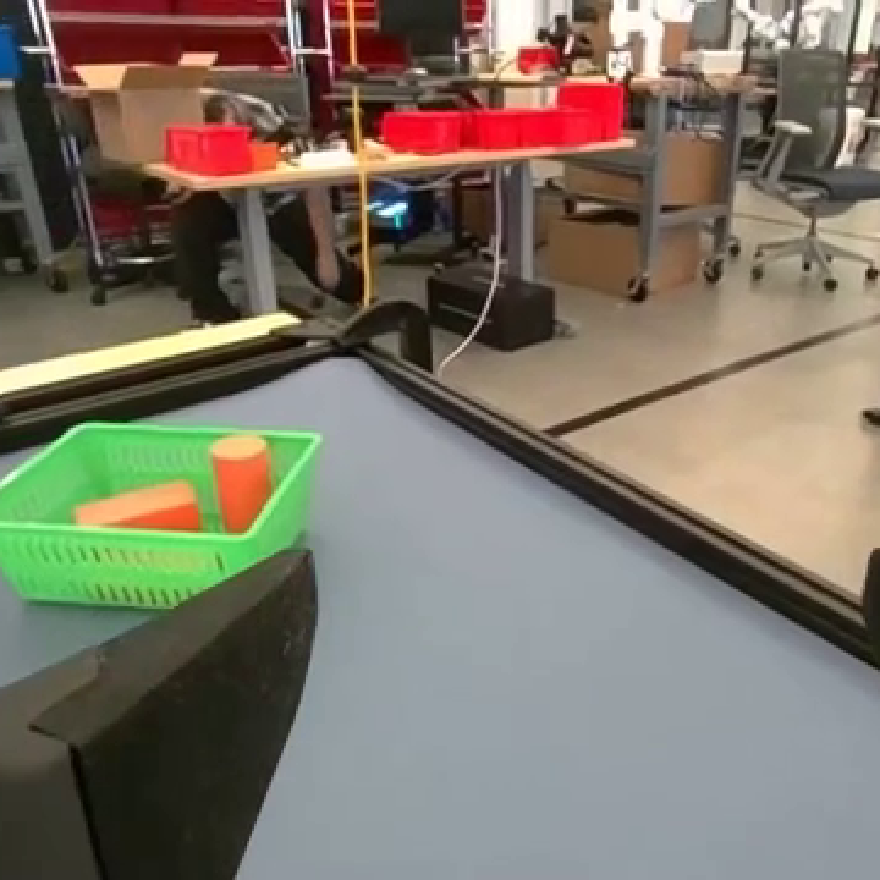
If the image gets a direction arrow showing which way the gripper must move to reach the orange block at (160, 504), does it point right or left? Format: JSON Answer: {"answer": "left"}
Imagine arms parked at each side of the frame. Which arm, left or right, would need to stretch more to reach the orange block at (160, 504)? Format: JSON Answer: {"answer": "right"}
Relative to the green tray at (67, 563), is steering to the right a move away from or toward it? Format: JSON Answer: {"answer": "away from"}
